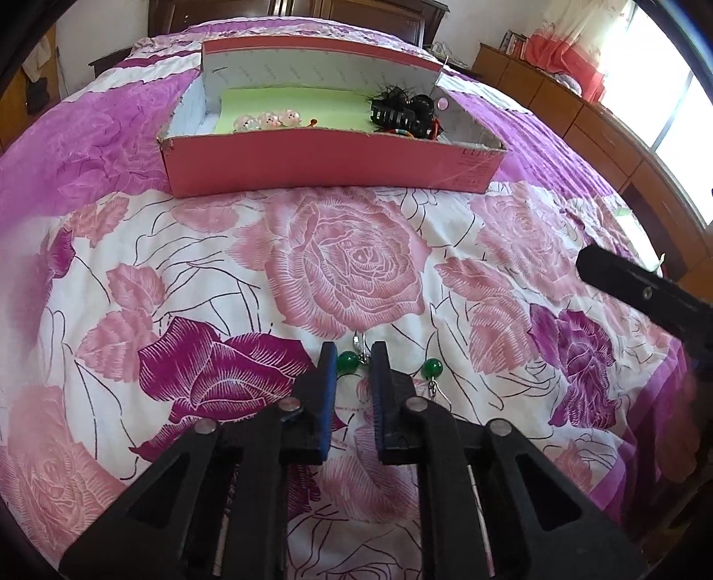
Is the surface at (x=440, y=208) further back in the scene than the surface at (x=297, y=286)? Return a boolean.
true

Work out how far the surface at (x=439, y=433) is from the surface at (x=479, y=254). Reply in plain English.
approx 5.7 inches

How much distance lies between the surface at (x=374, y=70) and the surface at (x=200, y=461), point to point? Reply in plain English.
Best guess: 13.6 inches.

